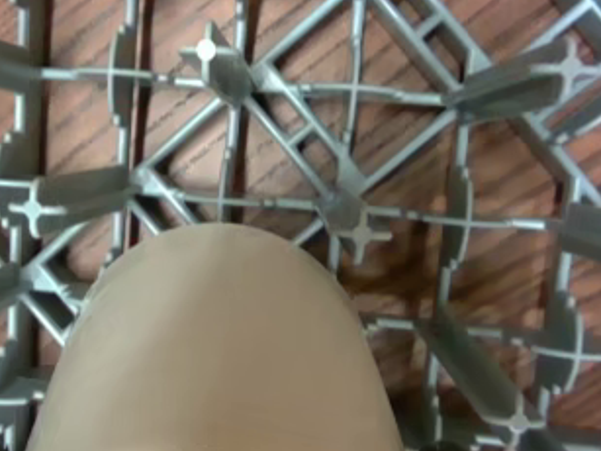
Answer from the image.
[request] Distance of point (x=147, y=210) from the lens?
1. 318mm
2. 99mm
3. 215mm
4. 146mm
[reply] 3.
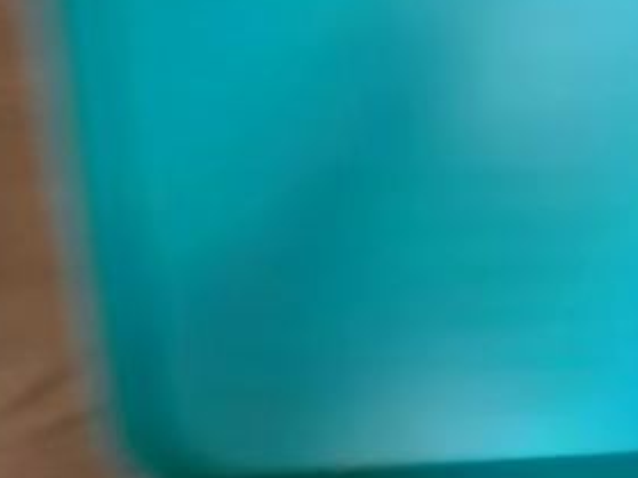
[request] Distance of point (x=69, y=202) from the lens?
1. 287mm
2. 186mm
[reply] 1.
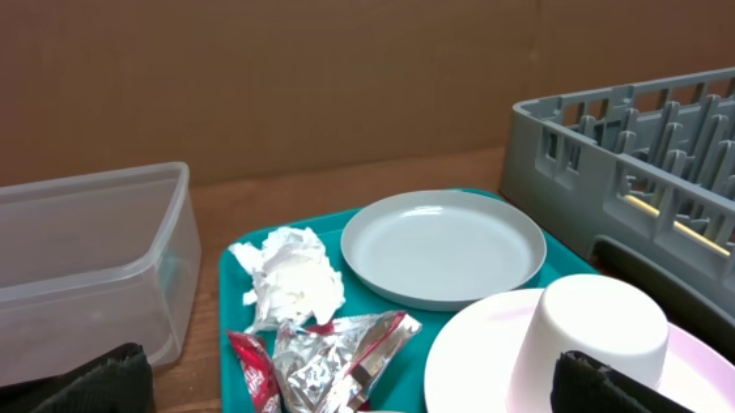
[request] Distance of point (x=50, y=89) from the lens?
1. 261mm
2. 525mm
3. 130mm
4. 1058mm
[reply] 2.
